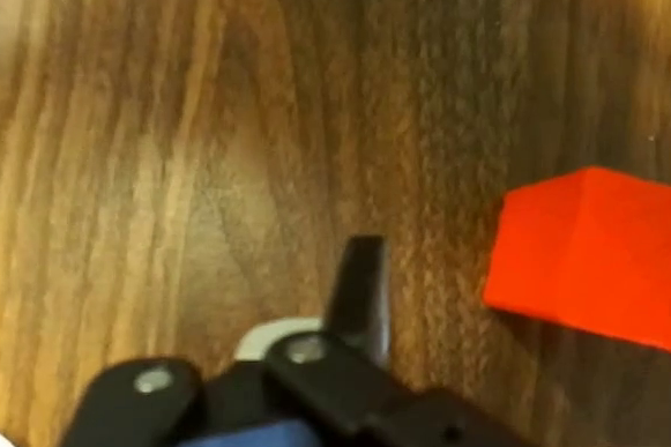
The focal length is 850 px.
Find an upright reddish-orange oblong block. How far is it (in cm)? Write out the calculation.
Position in the image: (609, 261)
Endpoints: (590, 333), (629, 174)
Apparent size = √((629 − 590)² + (333 − 174)²) = 164 px
Physical size ≈ 3.0 cm
Distance = focal length × physical size ÷ apparent size = 850 × 3.0 ÷ 164 = 15.5 cm
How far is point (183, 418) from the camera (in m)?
0.102
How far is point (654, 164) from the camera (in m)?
0.224
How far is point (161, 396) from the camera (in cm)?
10.4
